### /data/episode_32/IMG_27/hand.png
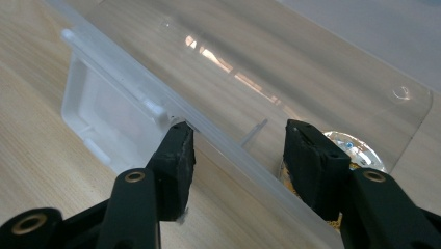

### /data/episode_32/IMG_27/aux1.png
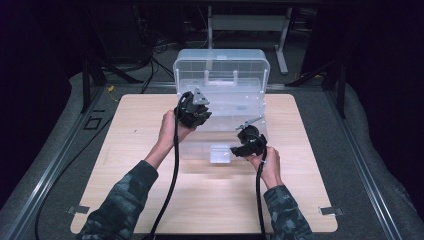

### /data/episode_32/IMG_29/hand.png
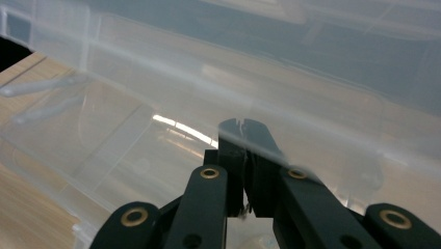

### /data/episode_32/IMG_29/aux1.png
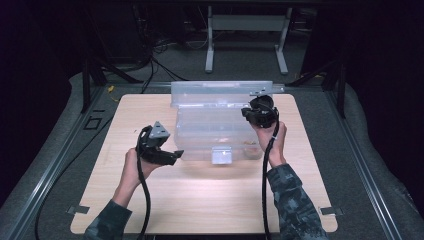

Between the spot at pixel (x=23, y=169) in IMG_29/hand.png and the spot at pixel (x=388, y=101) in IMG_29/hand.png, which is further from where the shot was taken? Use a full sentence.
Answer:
From the camera's viewpoint, the farther of the spot at pixel (x=388, y=101) in IMG_29/hand.png and the spot at pixel (x=23, y=169) in IMG_29/hand.png is the spot at pixel (x=23, y=169) in IMG_29/hand.png.
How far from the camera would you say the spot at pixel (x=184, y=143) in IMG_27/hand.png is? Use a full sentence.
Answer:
The spot at pixel (x=184, y=143) in IMG_27/hand.png lies at roughly 8.1 cm from the camera.
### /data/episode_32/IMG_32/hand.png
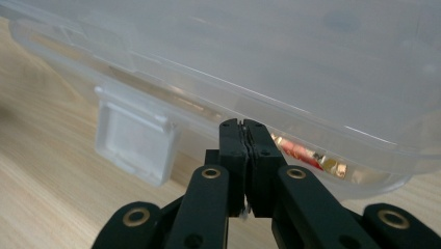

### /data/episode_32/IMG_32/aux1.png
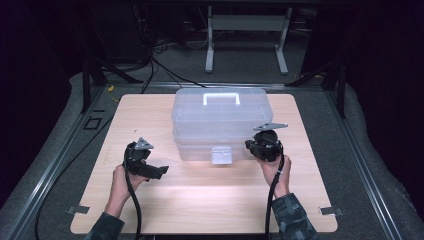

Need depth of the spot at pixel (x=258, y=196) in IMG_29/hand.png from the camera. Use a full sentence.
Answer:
Relative to the camera, the spot at pixel (x=258, y=196) in IMG_29/hand.png sits at a depth of 7.6 cm.
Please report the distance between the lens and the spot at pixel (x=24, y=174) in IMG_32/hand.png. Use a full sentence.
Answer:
Relative to the camera, the spot at pixel (x=24, y=174) in IMG_32/hand.png sits at a depth of 23.7 cm.
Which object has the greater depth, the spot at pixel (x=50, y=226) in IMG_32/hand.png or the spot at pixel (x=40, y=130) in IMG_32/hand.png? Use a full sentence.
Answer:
Looking at the spot at pixel (x=50, y=226) in IMG_32/hand.png and the spot at pixel (x=40, y=130) in IMG_32/hand.png, the one further back is the spot at pixel (x=40, y=130) in IMG_32/hand.png.
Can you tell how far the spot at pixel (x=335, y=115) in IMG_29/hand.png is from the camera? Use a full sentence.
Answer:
Relative to the camera, the spot at pixel (x=335, y=115) in IMG_29/hand.png sits at a depth of 19.2 cm.
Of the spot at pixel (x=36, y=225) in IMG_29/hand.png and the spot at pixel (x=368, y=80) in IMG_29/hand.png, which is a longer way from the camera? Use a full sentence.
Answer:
Between the spot at pixel (x=368, y=80) in IMG_29/hand.png and the spot at pixel (x=36, y=225) in IMG_29/hand.png, the one that lies farther from the camera is the spot at pixel (x=36, y=225) in IMG_29/hand.png.
